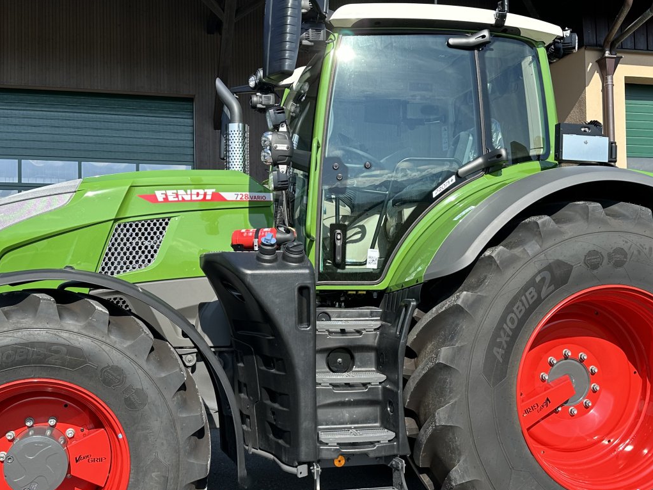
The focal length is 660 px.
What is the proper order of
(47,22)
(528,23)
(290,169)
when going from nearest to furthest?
(290,169) → (528,23) → (47,22)

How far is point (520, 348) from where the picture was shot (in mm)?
2653

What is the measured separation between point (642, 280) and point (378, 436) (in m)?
1.28

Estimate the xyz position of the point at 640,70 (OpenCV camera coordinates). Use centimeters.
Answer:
(381, -213, 825)

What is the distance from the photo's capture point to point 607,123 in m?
7.95

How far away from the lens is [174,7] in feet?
29.9

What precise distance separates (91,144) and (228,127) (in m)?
6.10

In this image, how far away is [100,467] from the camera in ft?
8.01

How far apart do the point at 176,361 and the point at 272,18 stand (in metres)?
1.31

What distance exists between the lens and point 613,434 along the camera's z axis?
3006 mm

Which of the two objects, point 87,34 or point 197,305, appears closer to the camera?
point 197,305

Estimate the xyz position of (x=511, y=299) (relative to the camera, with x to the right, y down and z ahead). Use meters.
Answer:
(0.73, 0.22, 2.63)

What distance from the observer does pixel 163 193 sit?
316 centimetres

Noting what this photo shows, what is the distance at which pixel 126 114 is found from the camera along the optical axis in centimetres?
895

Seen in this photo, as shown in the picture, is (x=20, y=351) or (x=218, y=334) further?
(x=218, y=334)

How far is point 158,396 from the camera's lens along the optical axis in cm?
238

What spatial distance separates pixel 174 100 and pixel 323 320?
23.2ft

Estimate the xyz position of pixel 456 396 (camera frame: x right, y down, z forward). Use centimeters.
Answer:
(49, 58, 251)

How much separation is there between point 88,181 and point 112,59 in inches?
250

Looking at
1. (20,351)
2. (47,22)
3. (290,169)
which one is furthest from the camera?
(47,22)

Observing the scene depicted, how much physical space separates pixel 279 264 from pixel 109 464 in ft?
3.28

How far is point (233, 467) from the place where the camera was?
169 inches

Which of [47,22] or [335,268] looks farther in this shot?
[47,22]
